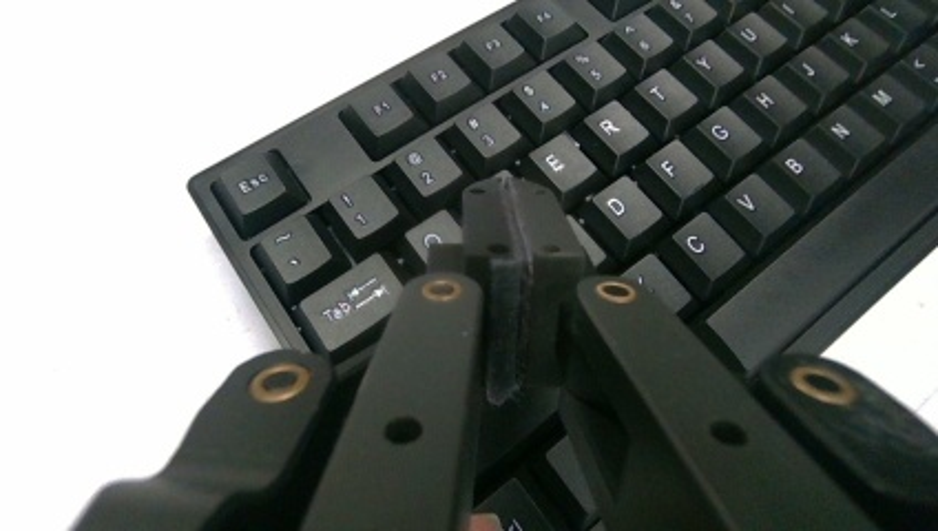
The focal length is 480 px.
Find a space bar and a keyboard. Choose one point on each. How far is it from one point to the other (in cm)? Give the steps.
Space bar: at (757, 324), depth ≈ 11.0 cm
Keyboard: at (717, 125), depth ≈ 12.7 cm
Difference in the image plane ≈ 5.1 cm
Depth difference = 12.7 − 11.0 = 1.7 cm
Distance = √(difference in the image plane² + depth difference²) = √(5.1² + 1.7²) = 5.4 cm
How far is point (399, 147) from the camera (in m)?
0.127
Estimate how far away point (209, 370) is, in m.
0.122
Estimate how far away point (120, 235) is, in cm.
13.5
